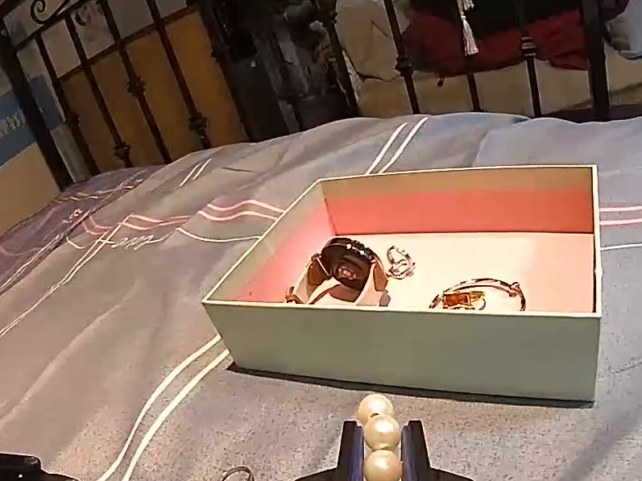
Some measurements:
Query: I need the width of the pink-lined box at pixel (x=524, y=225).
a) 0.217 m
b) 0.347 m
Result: a)
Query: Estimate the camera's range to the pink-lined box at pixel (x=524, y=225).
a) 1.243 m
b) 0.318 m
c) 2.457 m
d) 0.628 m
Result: b)
